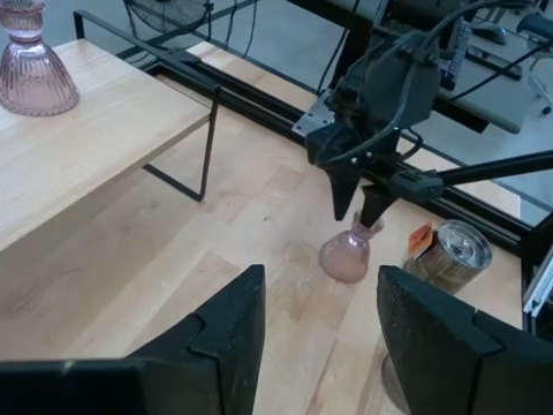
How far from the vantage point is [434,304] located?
76mm

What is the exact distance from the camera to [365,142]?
33.4cm

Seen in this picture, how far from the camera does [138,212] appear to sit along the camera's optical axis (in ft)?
1.610

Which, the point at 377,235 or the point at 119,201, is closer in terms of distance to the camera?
the point at 119,201

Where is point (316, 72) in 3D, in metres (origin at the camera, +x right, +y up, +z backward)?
(0.275, 0.934, -2.574)

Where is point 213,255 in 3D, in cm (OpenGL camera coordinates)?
(-7.9, -6.1, -47.5)

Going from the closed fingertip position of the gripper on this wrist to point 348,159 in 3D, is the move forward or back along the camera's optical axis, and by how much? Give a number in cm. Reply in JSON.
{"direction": "forward", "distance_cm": 24.3}

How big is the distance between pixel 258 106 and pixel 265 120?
0.036 m

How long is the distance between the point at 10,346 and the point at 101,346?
3.13 inches

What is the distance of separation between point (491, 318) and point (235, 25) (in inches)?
119.04

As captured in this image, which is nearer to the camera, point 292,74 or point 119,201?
point 119,201

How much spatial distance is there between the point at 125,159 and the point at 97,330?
17.9 centimetres

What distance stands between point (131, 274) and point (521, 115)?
2.922 feet

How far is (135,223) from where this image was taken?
0.479 metres

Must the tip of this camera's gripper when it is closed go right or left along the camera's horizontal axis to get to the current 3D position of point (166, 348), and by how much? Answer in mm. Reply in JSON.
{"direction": "left", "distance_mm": 30}

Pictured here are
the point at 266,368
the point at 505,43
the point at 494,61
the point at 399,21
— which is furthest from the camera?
the point at 505,43

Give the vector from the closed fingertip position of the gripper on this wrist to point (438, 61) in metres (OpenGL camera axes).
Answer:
(0.122, 0.141, -0.198)

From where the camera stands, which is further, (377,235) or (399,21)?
(377,235)

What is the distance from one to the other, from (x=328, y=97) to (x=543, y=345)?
0.737 m

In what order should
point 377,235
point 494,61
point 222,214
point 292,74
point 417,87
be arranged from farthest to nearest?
point 292,74 > point 494,61 > point 377,235 > point 222,214 > point 417,87

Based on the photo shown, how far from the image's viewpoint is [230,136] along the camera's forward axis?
64.4cm

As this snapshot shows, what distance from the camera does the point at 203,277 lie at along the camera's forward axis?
44.9 centimetres

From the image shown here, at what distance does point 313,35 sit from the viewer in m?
2.993

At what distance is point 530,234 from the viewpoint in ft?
1.963

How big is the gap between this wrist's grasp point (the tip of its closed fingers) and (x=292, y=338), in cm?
33.9

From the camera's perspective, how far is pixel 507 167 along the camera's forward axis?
54.3 centimetres

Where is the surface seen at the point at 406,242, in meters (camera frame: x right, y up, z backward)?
(0.201, -0.054, -0.572)
